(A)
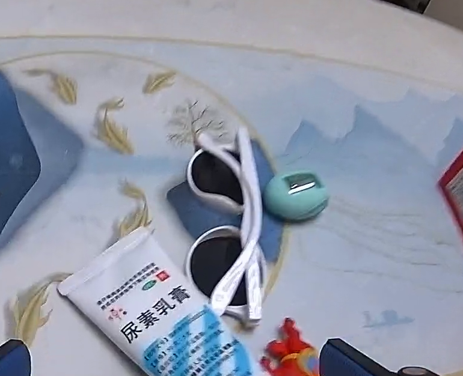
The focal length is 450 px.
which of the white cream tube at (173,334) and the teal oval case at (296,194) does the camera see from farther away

the teal oval case

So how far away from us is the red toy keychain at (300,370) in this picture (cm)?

approximately 19.3 centimeters

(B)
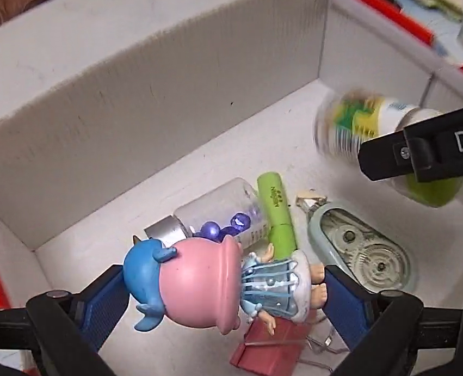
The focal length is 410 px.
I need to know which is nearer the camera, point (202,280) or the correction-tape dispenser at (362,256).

point (202,280)

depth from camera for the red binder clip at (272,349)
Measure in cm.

approximately 21.1 centimeters

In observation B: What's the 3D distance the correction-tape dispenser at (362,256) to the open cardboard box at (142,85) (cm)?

approximately 17.0 centimeters

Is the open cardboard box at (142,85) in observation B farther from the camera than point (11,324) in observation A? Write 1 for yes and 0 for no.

1

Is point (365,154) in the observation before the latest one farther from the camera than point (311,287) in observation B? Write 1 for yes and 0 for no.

1

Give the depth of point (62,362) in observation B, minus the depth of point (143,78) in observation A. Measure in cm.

-24.9 centimeters

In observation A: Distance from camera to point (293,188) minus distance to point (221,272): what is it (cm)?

approximately 3.4 centimeters

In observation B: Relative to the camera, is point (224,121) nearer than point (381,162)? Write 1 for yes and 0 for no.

0

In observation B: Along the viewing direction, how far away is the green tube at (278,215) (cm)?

approximately 25.7 centimeters

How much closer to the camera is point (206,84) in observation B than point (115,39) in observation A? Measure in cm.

7.2 centimeters

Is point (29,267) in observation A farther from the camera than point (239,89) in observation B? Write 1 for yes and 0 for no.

0

